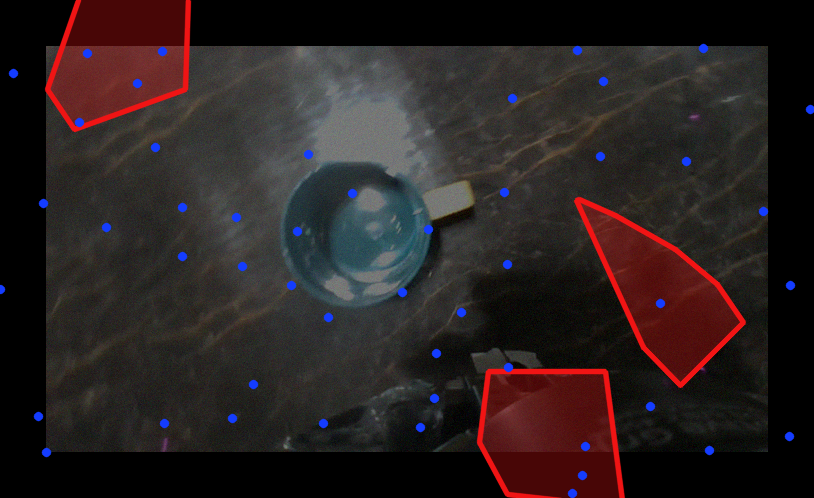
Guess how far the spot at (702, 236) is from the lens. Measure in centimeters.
Roughly 37.3 centimeters.
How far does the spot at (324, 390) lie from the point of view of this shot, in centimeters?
I'd estimate 38.1 centimeters.
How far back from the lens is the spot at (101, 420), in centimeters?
Maybe 38.3 centimeters.
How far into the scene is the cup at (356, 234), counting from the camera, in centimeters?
Estimated at 37.2 centimeters.
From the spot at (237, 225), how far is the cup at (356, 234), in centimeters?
About 8.8 centimeters, straight-line.
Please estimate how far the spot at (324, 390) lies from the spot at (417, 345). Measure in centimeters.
~7.7 centimeters
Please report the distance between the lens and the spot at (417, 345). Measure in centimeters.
Around 37.8 centimeters.
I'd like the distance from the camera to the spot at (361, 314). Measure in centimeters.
Roughly 37.8 centimeters.
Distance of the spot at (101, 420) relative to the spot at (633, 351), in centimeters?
Roughly 39.8 centimeters.
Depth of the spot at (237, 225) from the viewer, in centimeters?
37.5 centimeters from the camera.
